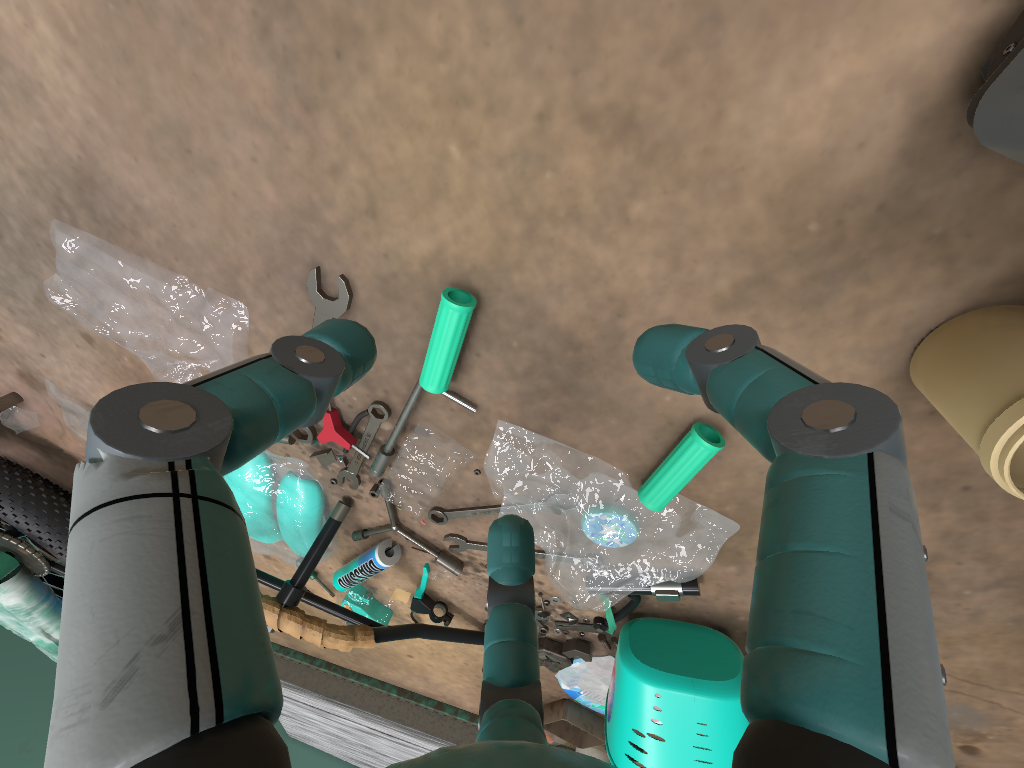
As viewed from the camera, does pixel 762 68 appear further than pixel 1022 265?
No

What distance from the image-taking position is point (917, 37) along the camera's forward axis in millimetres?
242

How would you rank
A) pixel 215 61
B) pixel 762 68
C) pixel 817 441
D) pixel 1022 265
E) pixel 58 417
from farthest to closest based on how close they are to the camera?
1. pixel 58 417
2. pixel 215 61
3. pixel 1022 265
4. pixel 762 68
5. pixel 817 441

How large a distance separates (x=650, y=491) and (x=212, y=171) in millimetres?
554

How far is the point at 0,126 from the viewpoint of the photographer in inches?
16.83

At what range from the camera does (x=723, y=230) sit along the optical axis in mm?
320

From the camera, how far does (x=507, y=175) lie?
33.6cm

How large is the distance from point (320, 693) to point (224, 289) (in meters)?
1.148

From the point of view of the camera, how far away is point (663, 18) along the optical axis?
0.864 ft

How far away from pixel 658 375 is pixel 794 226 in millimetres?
286

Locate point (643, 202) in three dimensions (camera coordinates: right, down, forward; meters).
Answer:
(0.104, -0.144, 0.323)

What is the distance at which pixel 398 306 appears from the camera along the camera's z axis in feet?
1.412

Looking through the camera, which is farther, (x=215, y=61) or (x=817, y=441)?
(x=215, y=61)

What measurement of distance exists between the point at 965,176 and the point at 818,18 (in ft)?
0.472

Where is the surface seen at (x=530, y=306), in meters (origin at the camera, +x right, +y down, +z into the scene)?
(0.018, -0.075, 0.394)

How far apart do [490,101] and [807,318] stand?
0.310 meters

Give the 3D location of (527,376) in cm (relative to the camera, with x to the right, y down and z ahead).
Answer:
(1.7, -0.8, 43.9)

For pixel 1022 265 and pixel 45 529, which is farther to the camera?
pixel 45 529

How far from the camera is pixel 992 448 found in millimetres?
252

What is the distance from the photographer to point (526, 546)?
150mm

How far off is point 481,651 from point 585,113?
92.3 centimetres

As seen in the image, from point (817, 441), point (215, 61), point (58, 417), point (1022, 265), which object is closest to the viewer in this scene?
point (817, 441)

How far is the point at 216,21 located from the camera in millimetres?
326
